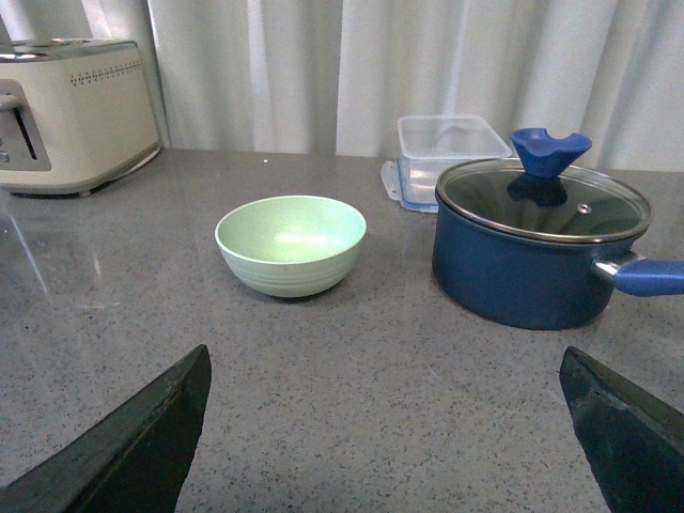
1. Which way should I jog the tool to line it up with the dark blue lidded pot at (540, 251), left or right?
Right.
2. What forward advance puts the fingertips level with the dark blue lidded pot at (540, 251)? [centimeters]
18.9 centimeters.
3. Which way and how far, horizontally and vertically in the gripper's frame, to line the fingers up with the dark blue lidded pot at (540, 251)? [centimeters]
13.2 centimeters to the right / 7.5 centimeters down.
